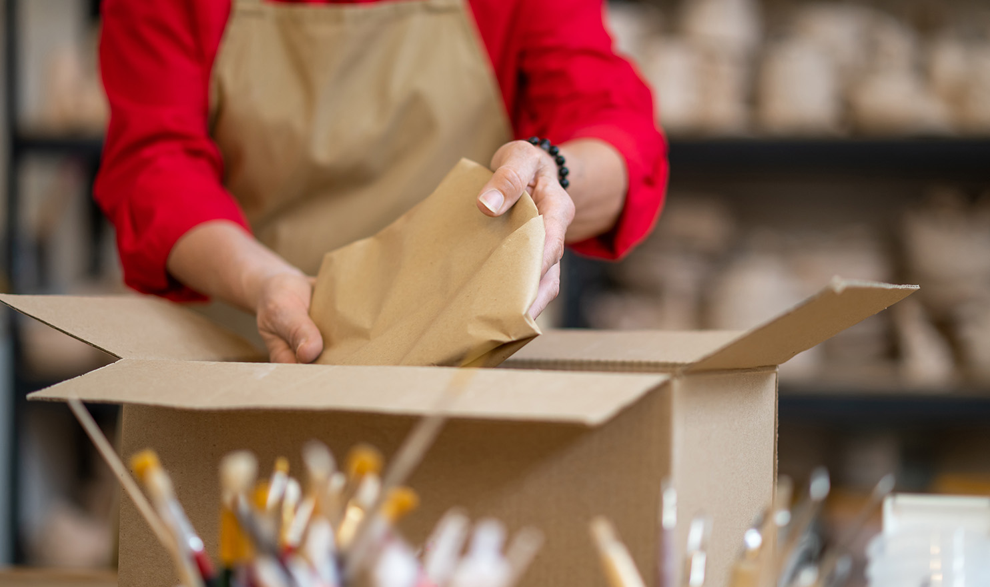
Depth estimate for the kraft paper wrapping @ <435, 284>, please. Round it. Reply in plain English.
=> From the lens, the kraft paper wrapping @ <435, 284> is about 44 in away.
